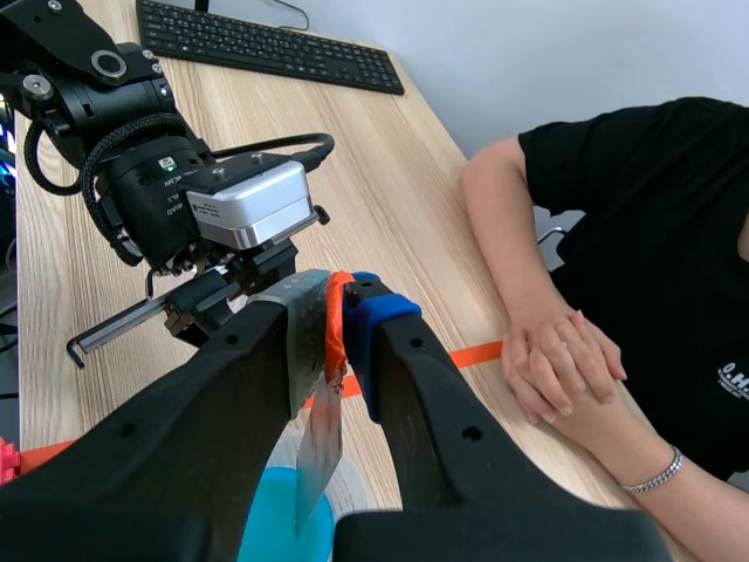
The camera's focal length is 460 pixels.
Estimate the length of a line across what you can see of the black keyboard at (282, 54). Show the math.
Physical span ≈ 41.1 cm
Edges: (138, 24), (399, 79)
Span in the image = √((399 - 138)² + (79 - 24)²) = 267 px
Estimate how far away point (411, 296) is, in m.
0.521
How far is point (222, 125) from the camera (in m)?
0.579
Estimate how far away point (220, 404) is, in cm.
7.7
